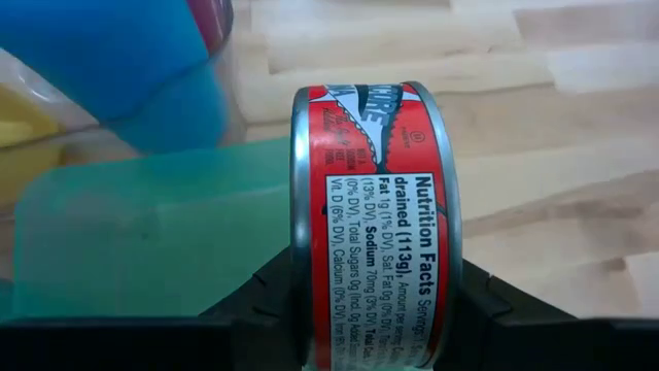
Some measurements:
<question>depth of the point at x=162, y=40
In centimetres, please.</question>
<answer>14 cm</answer>
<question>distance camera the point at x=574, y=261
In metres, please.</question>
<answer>0.24 m</answer>
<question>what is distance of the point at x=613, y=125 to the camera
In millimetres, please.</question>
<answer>272 mm</answer>
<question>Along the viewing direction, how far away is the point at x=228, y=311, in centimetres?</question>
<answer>6 cm</answer>
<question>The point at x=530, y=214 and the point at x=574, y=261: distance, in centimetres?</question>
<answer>4 cm</answer>
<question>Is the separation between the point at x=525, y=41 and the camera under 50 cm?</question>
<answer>yep</answer>
